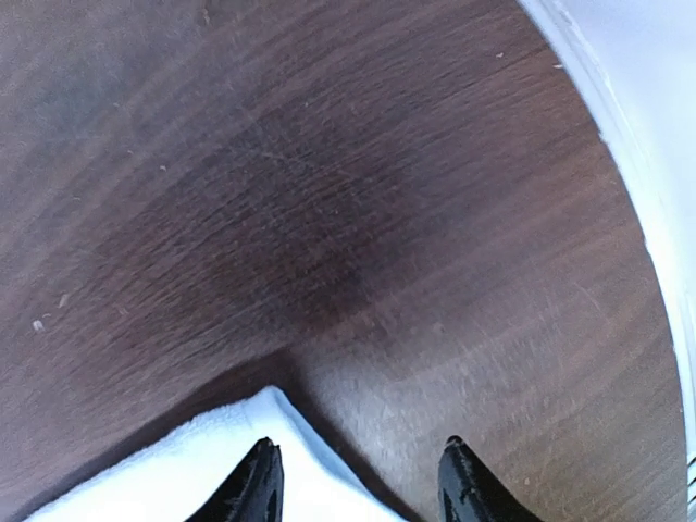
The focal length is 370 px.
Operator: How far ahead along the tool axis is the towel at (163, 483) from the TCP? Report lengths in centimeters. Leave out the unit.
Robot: 1.5
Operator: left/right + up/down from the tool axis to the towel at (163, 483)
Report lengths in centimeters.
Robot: 8.6 to the left and 5.6 down
